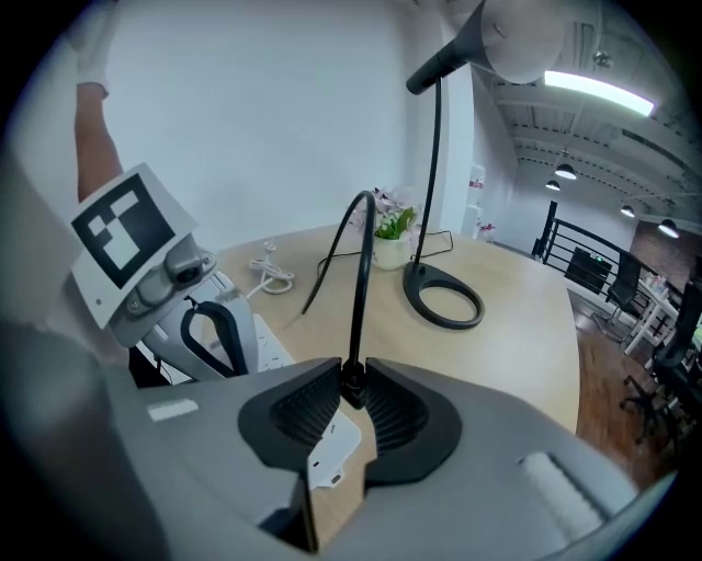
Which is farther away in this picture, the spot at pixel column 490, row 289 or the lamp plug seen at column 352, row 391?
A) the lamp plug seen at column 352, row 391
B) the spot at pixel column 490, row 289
B
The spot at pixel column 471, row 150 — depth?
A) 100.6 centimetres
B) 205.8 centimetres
A
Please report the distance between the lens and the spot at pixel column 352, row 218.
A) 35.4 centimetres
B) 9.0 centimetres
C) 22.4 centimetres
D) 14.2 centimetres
A
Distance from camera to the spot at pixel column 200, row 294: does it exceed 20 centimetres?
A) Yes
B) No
B
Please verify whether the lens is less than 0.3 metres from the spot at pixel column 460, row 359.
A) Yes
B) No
A
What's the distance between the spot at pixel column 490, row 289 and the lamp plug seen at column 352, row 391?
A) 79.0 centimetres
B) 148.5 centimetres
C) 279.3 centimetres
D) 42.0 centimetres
D
